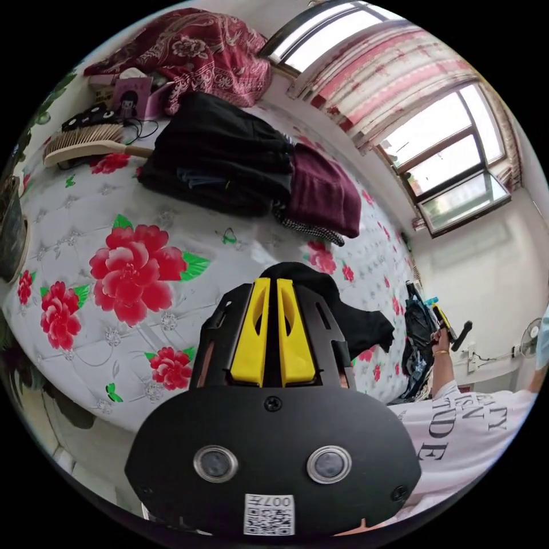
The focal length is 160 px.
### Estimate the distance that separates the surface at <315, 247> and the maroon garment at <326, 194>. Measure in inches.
8.3

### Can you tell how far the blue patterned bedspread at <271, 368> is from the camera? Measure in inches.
Blue patterned bedspread not visible

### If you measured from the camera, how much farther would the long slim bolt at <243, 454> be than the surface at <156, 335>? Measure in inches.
Not visible

